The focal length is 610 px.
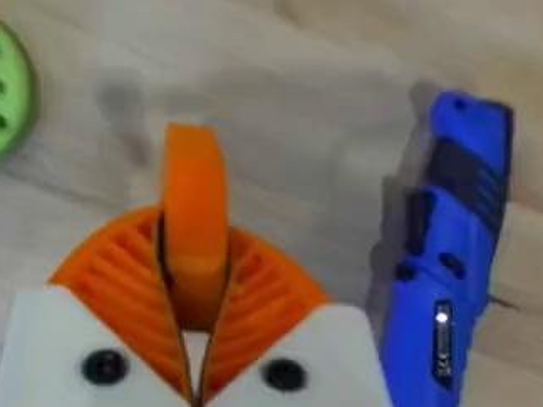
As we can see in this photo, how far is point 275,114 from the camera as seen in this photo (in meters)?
0.351

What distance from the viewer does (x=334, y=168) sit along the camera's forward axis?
36.3 centimetres

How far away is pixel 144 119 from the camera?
33.8cm

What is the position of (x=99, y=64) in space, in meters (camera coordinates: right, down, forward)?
(-0.094, -0.077, 0.328)

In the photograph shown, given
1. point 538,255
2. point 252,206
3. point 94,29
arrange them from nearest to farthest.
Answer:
point 94,29 < point 252,206 < point 538,255

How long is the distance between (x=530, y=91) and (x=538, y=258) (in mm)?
100

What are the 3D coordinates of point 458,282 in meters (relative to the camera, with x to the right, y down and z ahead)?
(0.098, 0.042, 0.345)

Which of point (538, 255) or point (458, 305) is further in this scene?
point (538, 255)

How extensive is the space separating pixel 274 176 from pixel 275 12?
9.1 cm

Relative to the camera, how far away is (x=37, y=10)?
1.038 feet

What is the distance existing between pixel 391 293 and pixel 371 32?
0.481 ft

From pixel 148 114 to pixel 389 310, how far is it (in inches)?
7.28

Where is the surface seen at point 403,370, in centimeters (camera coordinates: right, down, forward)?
(7.0, 9.1, 34.5)

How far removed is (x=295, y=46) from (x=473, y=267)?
0.154 meters

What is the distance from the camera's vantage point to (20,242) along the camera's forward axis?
33.5cm

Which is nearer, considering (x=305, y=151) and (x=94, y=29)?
(x=94, y=29)

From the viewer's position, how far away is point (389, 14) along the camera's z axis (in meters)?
0.354

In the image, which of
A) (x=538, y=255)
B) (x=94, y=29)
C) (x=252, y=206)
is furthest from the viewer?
(x=538, y=255)

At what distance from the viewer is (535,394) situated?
0.408 metres

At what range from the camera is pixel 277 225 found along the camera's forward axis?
362 mm

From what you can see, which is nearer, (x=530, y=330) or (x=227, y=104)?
(x=227, y=104)

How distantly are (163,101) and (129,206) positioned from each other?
0.063 meters

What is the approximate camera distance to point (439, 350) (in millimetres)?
346
